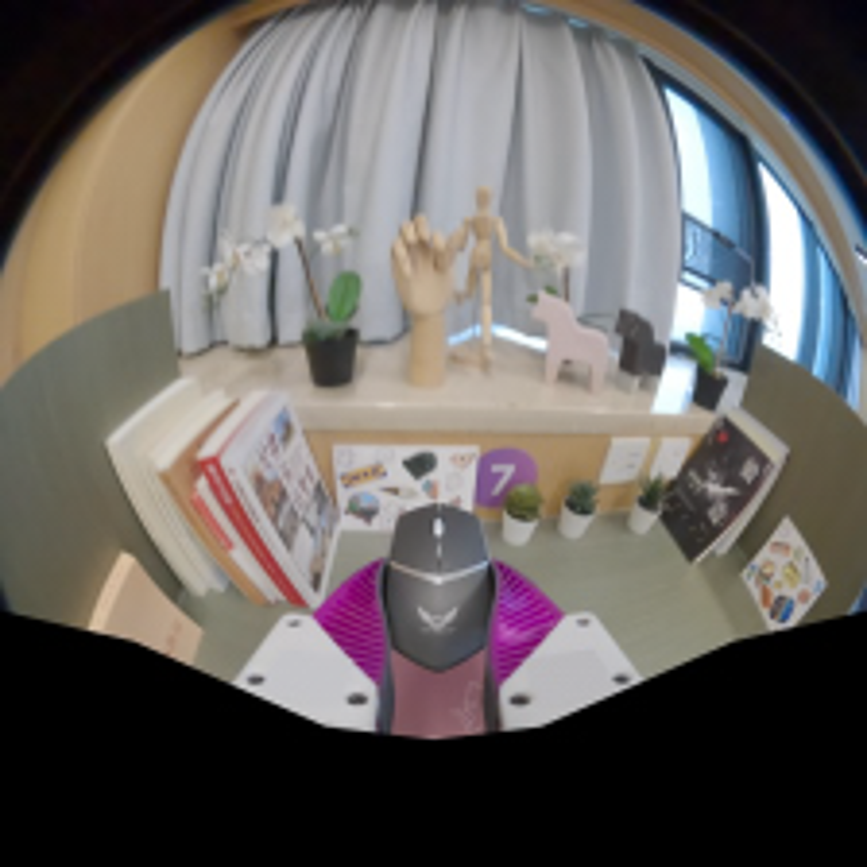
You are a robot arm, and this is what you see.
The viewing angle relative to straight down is 61 deg.
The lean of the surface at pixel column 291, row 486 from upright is 13 deg.
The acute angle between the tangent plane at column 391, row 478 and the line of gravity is 10 deg.
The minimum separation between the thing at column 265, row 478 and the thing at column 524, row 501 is 26.1cm.
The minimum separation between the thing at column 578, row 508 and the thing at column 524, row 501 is 4.9cm.
